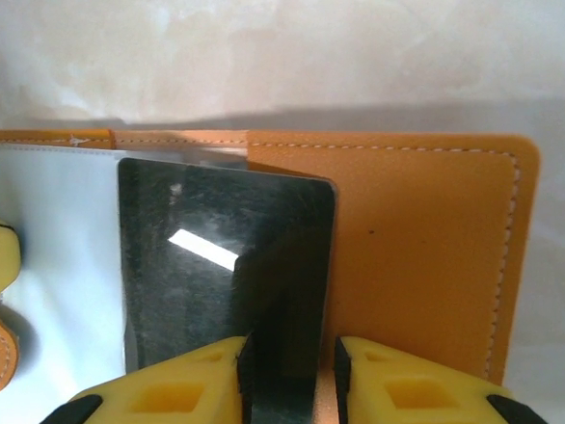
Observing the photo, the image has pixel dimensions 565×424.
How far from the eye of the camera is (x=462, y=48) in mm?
79

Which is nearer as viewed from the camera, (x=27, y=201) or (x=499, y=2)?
(x=499, y=2)

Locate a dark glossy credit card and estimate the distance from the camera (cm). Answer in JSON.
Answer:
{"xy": [226, 256], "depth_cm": 9.4}

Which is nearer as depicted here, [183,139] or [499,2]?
[499,2]

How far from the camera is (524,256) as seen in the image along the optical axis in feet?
0.25

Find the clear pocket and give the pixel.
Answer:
(51, 227)

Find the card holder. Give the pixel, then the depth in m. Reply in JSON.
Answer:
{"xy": [417, 246], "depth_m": 0.081}

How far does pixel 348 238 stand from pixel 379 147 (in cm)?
2.1

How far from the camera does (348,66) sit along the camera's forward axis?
0.09 meters

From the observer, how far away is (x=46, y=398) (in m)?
0.13

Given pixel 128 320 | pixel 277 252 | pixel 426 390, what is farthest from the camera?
pixel 128 320

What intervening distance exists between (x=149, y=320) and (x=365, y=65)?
0.286 ft

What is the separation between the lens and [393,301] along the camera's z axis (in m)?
0.09

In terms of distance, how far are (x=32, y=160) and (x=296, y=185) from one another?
0.269 ft

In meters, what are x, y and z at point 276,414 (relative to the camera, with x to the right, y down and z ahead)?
(-0.002, 0.054, 0.100)

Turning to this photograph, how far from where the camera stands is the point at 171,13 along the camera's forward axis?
98mm

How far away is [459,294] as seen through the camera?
81 mm

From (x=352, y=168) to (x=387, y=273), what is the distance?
25 mm

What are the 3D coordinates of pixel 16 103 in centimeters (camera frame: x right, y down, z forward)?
(-8.2, -3.4, 11.8)

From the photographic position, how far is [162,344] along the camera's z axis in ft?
0.35
